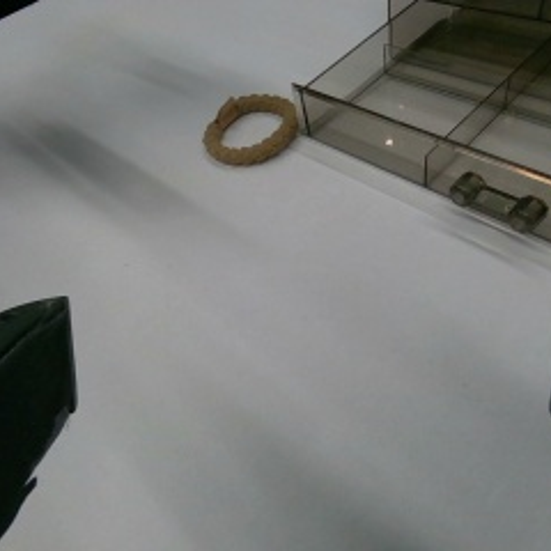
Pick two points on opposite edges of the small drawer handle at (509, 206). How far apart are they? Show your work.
True size ≈ 3.4 cm
Edges: (456, 182), (540, 220)
Size in the image = √((540 − 456)² + (220 − 182)²) = 92 px
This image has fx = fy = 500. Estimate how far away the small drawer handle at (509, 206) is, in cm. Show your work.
Distance = focal length × true size / size in the image = 500 × 3.4 / 92 = 18.5 cm
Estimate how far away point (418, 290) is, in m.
0.192
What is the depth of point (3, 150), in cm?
33.2
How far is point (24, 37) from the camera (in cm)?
45.7
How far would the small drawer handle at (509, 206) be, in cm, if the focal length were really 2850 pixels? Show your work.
Distance = focal length × true size / size in the image = 2850 × 3.4 / 92 = 105.3 cm
